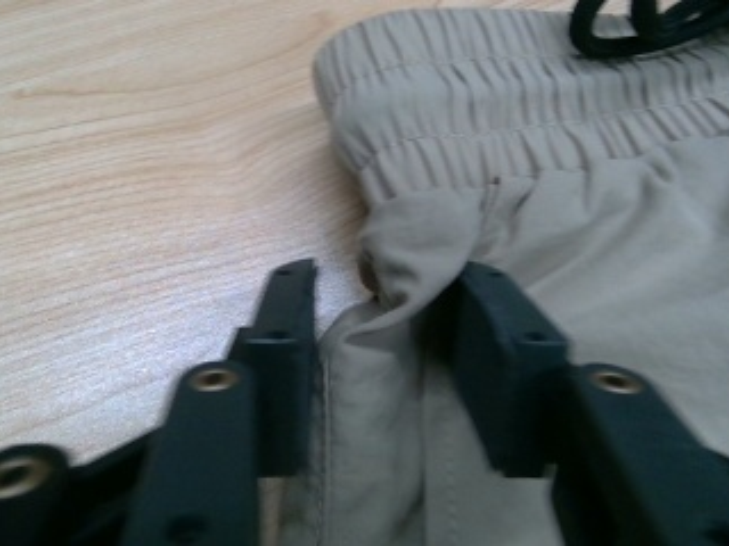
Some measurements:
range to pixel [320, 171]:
134mm
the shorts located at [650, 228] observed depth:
122mm
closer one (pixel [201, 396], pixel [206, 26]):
pixel [201, 396]
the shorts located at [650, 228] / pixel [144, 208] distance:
125mm
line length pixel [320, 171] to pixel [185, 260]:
43mm
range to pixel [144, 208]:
125mm
